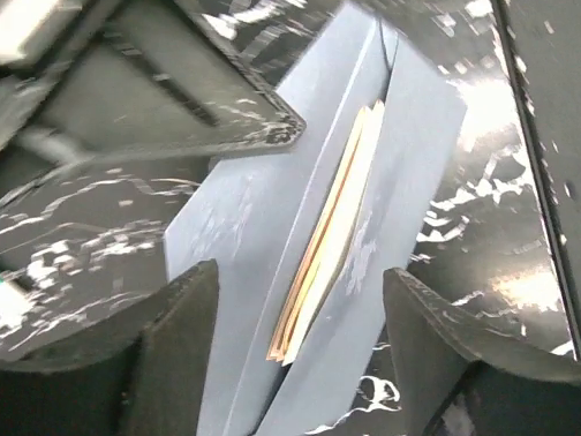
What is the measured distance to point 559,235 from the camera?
277 mm

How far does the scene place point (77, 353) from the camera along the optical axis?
77 mm

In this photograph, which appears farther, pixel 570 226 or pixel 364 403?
pixel 364 403

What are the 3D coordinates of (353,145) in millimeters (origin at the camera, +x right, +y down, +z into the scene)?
(28, -32, 198)

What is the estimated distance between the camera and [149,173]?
0.351 meters

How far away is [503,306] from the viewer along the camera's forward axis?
0.289 metres

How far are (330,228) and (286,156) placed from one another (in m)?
0.039

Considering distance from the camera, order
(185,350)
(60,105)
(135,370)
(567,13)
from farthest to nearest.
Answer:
(567,13) > (60,105) > (185,350) > (135,370)

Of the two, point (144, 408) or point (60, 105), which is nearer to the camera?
point (144, 408)

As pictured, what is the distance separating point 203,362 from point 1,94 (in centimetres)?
8.9

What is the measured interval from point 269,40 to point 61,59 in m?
0.219

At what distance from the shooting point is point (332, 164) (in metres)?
0.196

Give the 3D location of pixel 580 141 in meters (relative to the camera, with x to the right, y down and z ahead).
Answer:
(0.180, -0.048, 0.269)

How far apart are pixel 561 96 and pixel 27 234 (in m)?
0.417

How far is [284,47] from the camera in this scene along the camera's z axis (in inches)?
12.48

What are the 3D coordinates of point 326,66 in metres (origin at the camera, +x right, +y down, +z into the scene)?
(0.015, -0.062, 0.184)

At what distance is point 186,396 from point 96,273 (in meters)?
0.288

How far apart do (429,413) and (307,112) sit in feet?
0.411

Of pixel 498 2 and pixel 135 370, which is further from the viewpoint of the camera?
pixel 498 2

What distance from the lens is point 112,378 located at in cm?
7.1

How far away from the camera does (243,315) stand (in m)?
0.192

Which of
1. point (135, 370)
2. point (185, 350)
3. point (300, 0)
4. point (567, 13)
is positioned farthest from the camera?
point (300, 0)

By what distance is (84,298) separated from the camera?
0.374 metres
